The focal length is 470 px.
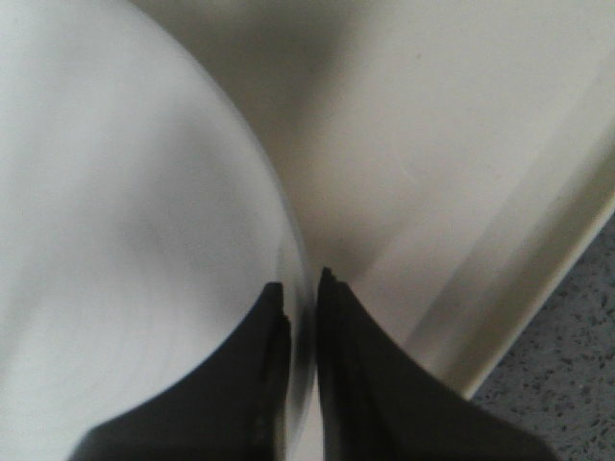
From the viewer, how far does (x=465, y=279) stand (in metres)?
0.134

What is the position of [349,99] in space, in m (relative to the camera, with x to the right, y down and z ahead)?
(0.011, -0.029, 0.127)

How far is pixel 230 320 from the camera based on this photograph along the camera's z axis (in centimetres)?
13.1

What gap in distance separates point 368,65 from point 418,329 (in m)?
0.076

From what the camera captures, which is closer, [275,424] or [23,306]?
[275,424]

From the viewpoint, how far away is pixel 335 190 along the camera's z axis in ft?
0.431

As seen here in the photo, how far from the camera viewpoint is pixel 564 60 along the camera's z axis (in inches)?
4.85

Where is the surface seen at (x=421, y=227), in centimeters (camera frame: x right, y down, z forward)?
(3.2, 0.5, 13.2)

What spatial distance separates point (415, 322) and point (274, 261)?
0.045 m

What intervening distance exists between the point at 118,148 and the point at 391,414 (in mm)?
97

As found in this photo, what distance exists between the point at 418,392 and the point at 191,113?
0.086m

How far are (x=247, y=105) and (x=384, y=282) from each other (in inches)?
2.48

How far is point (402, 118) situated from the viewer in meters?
0.127

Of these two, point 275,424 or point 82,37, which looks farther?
point 82,37

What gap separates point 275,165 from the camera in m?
0.131

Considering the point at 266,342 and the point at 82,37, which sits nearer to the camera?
the point at 266,342

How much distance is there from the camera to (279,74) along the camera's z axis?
127 mm

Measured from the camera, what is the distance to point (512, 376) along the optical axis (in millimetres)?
139

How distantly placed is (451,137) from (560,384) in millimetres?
79

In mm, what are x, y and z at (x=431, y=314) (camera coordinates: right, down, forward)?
(36, 30, 136)

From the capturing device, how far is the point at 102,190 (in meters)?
0.128
